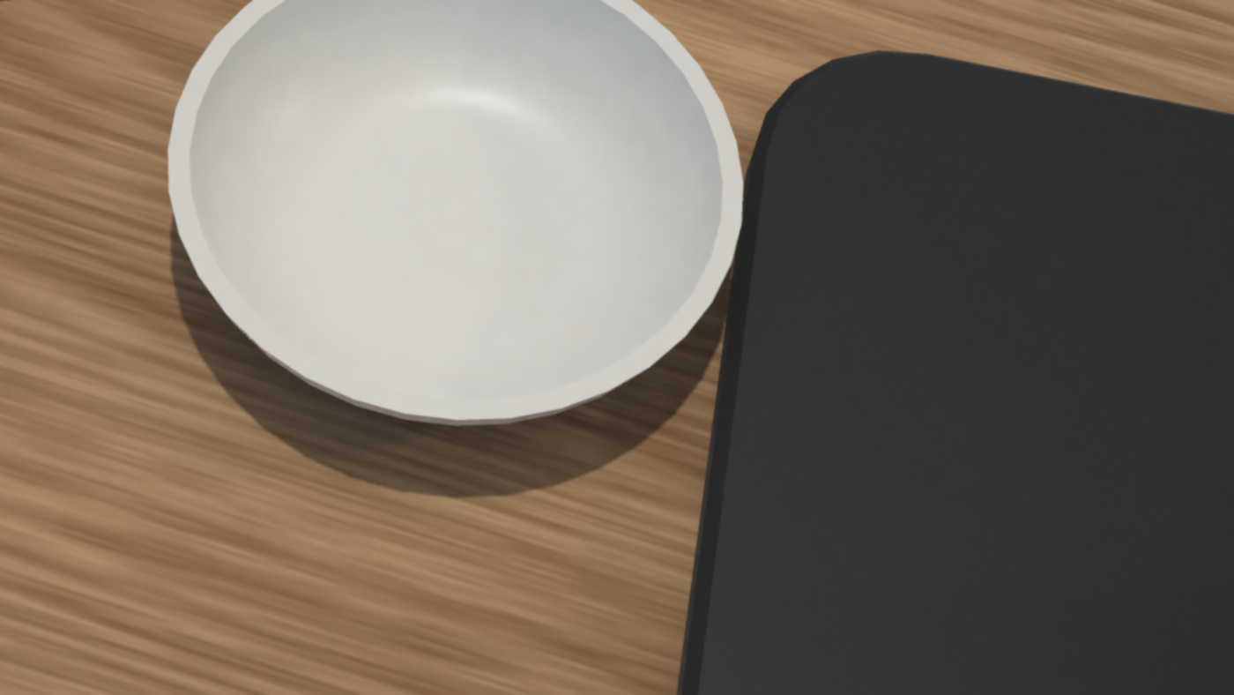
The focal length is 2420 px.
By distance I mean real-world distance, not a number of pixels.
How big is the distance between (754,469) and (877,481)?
0.018m

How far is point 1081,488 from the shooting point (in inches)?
13.57

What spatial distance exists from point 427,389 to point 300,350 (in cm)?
2.2

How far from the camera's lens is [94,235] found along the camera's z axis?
1.164 feet

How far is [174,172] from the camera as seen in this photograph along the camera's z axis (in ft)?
1.106

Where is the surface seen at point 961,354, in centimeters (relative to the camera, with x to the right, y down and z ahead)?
(5.0, 0.1, 35.3)

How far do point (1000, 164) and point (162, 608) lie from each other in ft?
0.470

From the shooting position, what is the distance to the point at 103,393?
0.342 meters

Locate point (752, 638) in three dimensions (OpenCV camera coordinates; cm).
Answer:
(1.8, 3.9, 32.6)

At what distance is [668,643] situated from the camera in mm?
335

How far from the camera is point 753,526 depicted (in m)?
0.334

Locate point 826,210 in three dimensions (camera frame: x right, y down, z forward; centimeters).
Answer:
(3.1, -2.1, 36.3)

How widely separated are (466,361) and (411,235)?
0.023 m

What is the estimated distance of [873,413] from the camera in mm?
346

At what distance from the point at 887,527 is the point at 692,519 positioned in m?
0.028

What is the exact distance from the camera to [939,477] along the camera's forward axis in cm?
34.2

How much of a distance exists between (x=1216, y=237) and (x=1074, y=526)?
5.8 centimetres

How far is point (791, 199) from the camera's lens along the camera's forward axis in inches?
14.29

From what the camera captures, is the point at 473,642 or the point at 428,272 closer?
the point at 473,642
